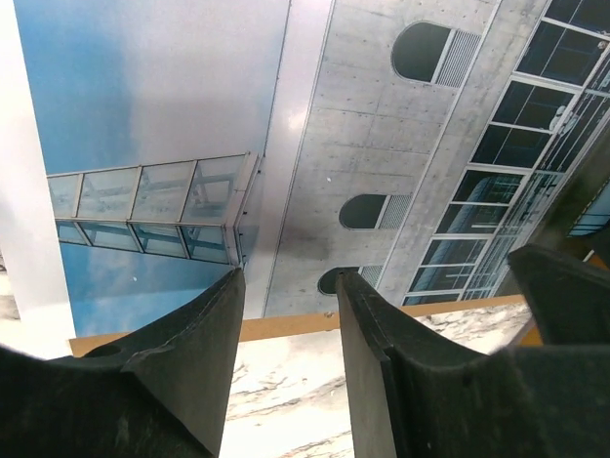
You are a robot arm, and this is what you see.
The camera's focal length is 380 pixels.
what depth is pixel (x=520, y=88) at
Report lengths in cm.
13.9 cm
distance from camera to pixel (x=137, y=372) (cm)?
5.3 cm
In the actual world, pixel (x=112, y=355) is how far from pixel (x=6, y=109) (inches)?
2.8 in
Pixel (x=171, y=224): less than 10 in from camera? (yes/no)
Yes
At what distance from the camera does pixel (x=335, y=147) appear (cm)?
13.1 cm
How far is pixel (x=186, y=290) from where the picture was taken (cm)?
14.9 cm
